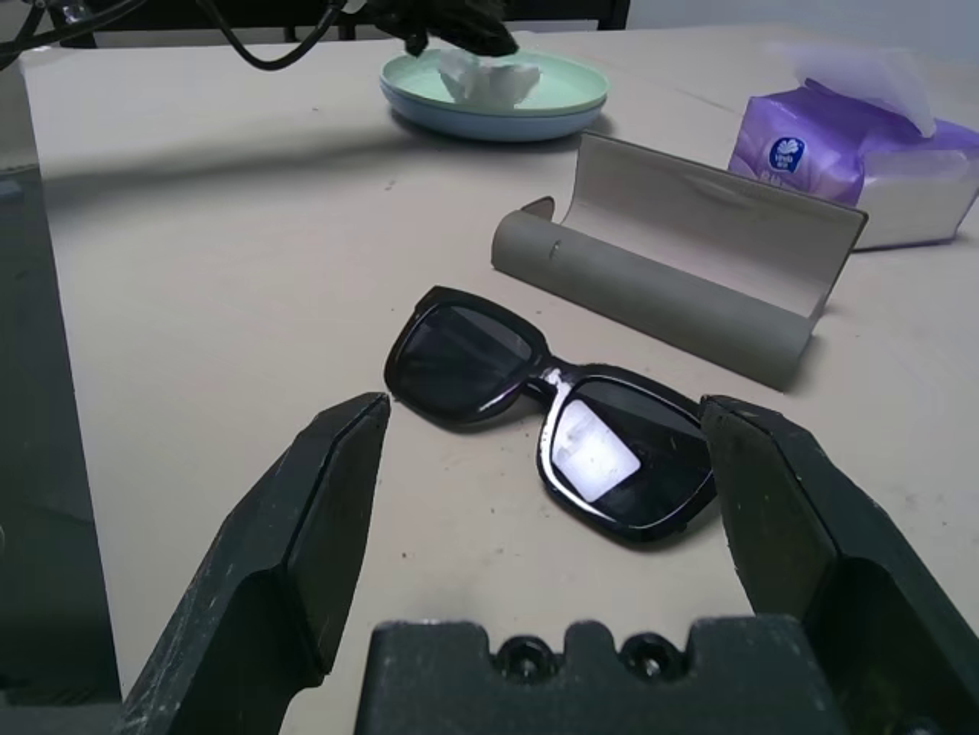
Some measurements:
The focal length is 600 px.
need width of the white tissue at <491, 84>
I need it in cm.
Close to 3.4 centimetres.

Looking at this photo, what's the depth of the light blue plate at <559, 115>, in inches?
About 17.2 inches.

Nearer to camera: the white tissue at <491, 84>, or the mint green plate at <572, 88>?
Should be the white tissue.

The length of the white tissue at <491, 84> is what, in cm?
Estimated 7.1 centimetres.

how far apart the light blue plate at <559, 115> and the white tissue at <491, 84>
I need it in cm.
About 5.6 centimetres apart.

